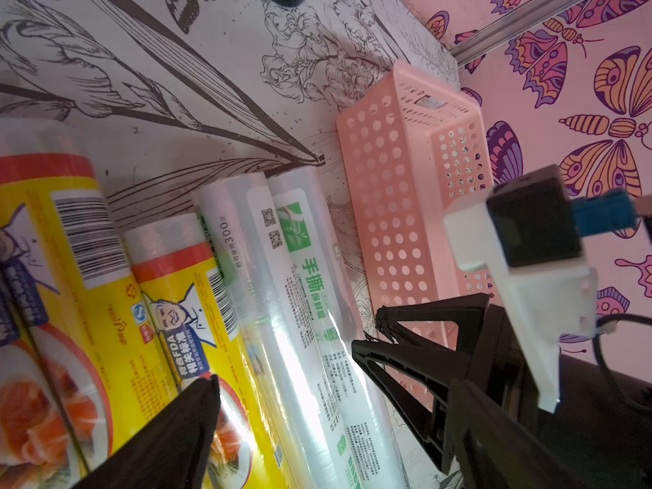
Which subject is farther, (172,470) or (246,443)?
(246,443)

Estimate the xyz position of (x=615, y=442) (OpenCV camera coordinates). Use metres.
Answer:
(0.126, 0.081, 0.116)

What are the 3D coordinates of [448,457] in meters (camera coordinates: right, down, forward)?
(0.060, 0.097, 0.133)

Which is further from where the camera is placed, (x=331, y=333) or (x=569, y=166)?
(x=569, y=166)

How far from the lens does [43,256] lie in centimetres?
11.3

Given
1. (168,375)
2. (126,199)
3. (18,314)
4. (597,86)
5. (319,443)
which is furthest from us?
(597,86)

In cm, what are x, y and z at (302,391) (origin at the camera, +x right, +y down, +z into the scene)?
(-1.5, 8.9, 18.0)

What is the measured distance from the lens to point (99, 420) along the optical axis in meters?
0.120

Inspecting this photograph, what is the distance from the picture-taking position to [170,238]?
0.463 feet

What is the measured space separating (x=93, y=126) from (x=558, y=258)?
23.4 centimetres

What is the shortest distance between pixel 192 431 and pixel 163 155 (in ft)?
0.512

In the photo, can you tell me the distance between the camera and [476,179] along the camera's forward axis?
1.311 ft

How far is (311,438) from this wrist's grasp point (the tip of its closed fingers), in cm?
11.1

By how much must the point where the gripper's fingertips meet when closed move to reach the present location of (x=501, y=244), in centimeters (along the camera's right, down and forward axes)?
(6.7, -4.9, 1.2)

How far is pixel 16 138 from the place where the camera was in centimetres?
11.0

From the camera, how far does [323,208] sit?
0.202m

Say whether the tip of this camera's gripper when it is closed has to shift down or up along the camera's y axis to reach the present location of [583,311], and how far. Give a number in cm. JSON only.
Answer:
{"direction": "up", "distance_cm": 2.4}

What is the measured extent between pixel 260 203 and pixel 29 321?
0.355 feet

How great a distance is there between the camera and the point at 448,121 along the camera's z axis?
399 millimetres

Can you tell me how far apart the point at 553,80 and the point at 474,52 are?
17.3 cm

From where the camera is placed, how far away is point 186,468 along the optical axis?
3.21 inches

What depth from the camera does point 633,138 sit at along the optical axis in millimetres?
450

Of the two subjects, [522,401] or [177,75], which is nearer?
[522,401]

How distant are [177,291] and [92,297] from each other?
0.033 meters

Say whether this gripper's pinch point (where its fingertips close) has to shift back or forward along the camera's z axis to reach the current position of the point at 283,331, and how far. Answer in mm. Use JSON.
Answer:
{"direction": "forward", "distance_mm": 80}

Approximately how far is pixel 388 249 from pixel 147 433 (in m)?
0.231

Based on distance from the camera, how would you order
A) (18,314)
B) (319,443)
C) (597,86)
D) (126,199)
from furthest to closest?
(597,86) → (319,443) → (126,199) → (18,314)
